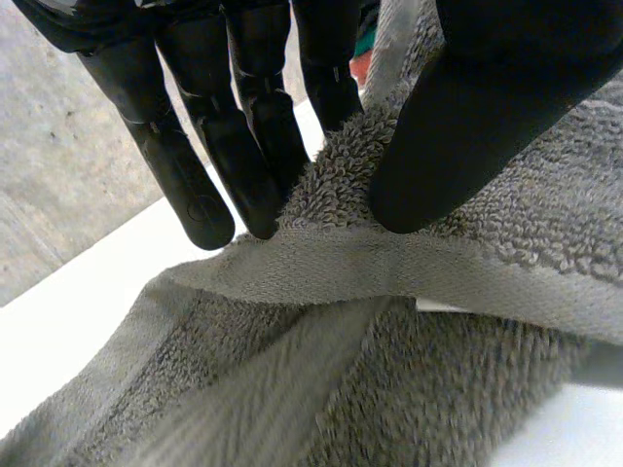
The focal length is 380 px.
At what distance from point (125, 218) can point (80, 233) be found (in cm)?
6.6

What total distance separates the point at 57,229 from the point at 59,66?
0.740 feet

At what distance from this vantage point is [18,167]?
49.2 centimetres

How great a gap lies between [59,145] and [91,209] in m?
0.096

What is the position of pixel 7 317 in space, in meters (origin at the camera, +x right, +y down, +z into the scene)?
(-0.339, 0.090, 0.421)

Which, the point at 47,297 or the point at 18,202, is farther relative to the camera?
the point at 18,202

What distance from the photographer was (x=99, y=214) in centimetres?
56.1

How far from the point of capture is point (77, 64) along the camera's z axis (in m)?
0.539

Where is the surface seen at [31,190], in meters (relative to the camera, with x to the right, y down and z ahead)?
(-0.372, -0.062, 0.502)

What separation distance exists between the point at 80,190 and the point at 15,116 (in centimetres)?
11.6

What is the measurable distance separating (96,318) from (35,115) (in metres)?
0.376

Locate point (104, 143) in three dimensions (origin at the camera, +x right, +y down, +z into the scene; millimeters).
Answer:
(-309, -139, 565)

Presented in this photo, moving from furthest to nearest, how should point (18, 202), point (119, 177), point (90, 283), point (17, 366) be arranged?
point (119, 177) > point (18, 202) > point (90, 283) > point (17, 366)

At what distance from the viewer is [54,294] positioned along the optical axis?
409 mm

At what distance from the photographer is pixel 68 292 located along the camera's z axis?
1.279 feet

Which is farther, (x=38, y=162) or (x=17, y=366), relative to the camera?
(x=38, y=162)

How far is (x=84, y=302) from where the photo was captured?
33.5 cm

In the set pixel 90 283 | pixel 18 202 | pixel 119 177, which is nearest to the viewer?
pixel 90 283

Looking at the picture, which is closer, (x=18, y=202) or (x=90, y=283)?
(x=90, y=283)

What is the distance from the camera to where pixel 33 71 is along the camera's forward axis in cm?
50.3

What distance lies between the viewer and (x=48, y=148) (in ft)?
1.689

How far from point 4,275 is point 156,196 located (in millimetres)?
227

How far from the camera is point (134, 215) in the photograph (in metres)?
0.598
